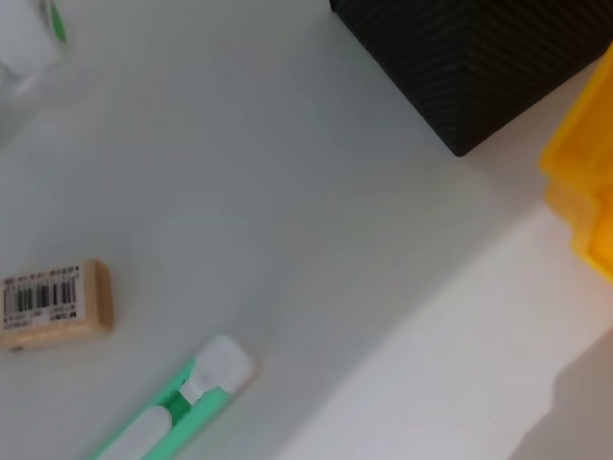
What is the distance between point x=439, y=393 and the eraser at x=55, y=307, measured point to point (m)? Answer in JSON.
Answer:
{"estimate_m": 0.114}
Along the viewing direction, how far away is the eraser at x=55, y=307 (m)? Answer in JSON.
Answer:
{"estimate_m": 0.225}
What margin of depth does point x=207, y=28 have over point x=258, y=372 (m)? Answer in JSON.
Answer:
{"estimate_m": 0.042}
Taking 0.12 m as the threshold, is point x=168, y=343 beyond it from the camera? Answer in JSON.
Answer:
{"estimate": true}
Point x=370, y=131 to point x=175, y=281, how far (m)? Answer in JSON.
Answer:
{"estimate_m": 0.077}
